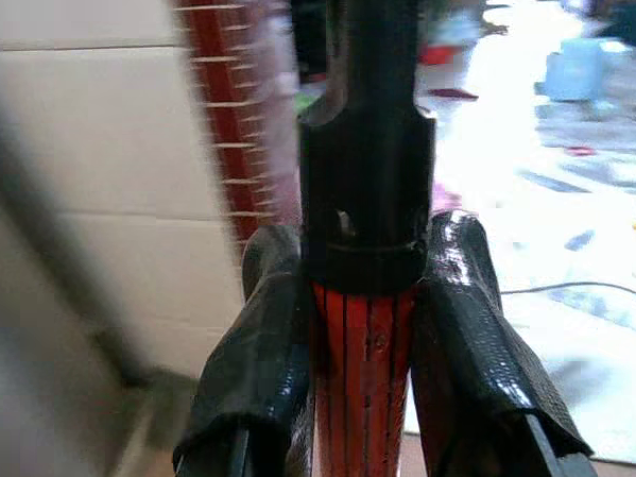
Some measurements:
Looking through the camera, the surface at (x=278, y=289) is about 7.4 centimetres away.
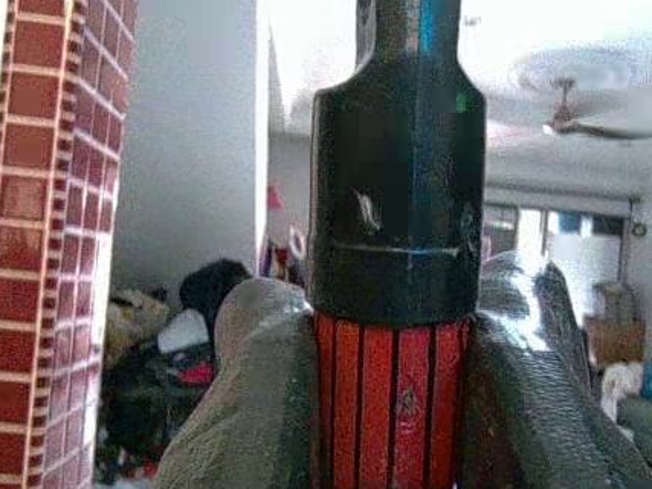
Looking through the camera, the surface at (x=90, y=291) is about 68.2 centimetres away.
